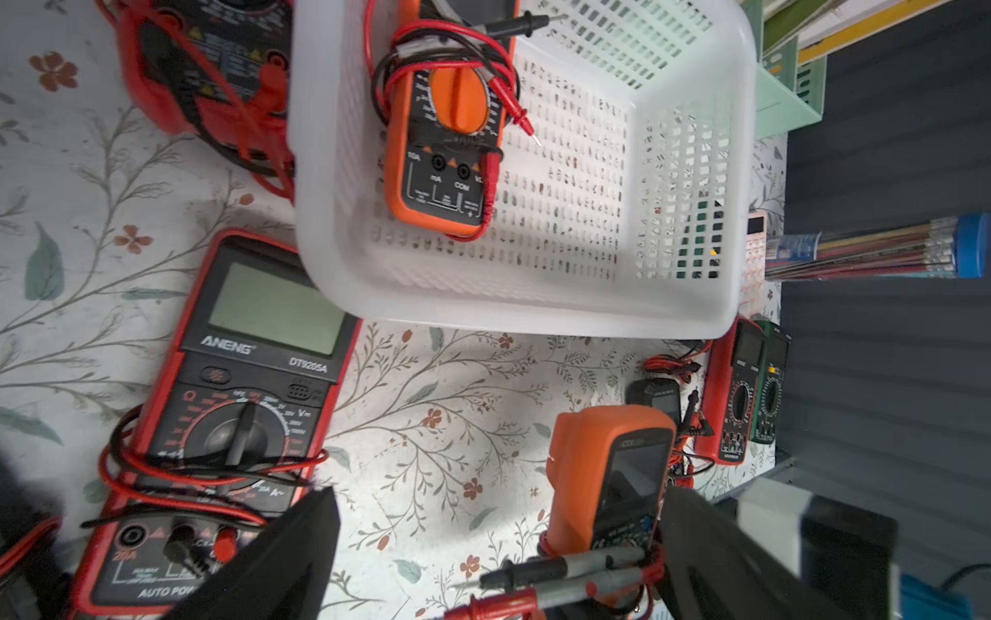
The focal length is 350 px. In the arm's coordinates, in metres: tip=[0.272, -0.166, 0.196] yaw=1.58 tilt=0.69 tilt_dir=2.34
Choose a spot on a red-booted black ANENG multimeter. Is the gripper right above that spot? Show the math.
Red-booted black ANENG multimeter: at (263, 341)
Spot straight below the gripper: (365, 380)
Error right in the image ≈ -0.060 m
Error up in the image ≈ 0.033 m
Image right, in the arm's axes = (cos(yaw), sin(yaw)) = (cos(1.58), sin(1.58)) = (-0.009, 1.000)
Image up, in the arm's axes = (-sin(yaw), cos(yaw)) = (-1.000, -0.009)
Move = error right · image right + error up · image up = -0.060 · (-0.009, 1.000) + 0.033 · (-1.000, -0.009) = (-0.032, -0.060) m
Target = tip + move = (0.272, -0.166) + (-0.032, -0.060) = (0.240, -0.226) m
Distance to move = √((-0.032)² + (-0.060)²) = 0.068 m
Lined up (within 0.02 m)? 0.068 ≥ 0.02, so no
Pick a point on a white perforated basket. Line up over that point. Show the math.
White perforated basket: at (610, 248)
Spot straight below the gripper: (365, 380)
Error right in the image ≈ 0.247 m
Error up in the image ≈ 0.106 m
Image right, in the arm's axes = (cos(yaw), sin(yaw)) = (cos(1.58), sin(1.58)) = (-0.009, 1.000)
Image up, in the arm's axes = (-sin(yaw), cos(yaw)) = (-1.000, -0.009)
Move = error right · image right + error up · image up = 0.247 · (-0.009, 1.000) + 0.106 · (-1.000, -0.009) = (-0.108, 0.246) m
Target = tip + move = (0.272, -0.166) + (-0.108, 0.246) = (0.164, 0.080) m
Distance to move = √((-0.108)² + 0.246²) = 0.269 m
Lined up to begin with (within 0.02 m)? 0.269 ≥ 0.02, so no
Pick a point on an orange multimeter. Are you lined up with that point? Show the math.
Orange multimeter: at (610, 444)
Spot straight below the gripper: (365, 380)
Error right in the image ≈ 0.105 m
Error up in the image ≈ -0.021 m
Image right, in the arm's axes = (cos(yaw), sin(yaw)) = (cos(1.58), sin(1.58)) = (-0.009, 1.000)
Image up, in the arm's axes = (-sin(yaw), cos(yaw)) = (-1.000, -0.009)
Move = error right · image right + error up · image up = 0.105 · (-0.009, 1.000) + (-0.021) · (-1.000, -0.009) = (0.020, 0.105) m
Target = tip + move = (0.272, -0.166) + (0.020, 0.105) = (0.292, -0.061) m
Distance to move = √(0.020² + 0.105²) = 0.107 m
Lined up (within 0.02 m)? 0.107 ≥ 0.02, so no
